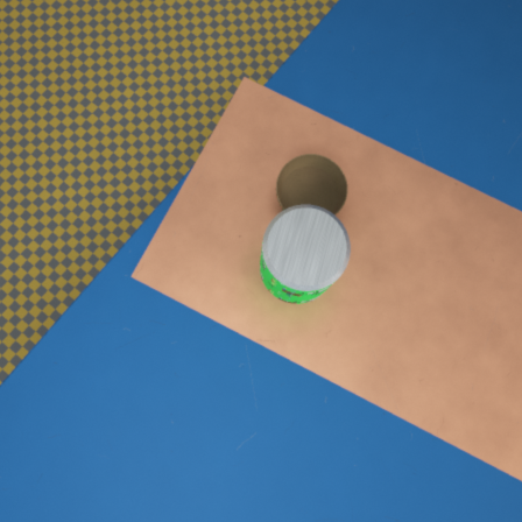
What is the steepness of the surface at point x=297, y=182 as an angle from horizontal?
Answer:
~0 deg
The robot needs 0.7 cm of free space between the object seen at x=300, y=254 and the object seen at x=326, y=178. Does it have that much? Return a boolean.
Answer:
false
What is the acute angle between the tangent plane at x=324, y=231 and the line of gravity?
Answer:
~90 deg
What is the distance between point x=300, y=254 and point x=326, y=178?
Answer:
~15.0 cm
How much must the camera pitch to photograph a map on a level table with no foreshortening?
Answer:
~10 deg
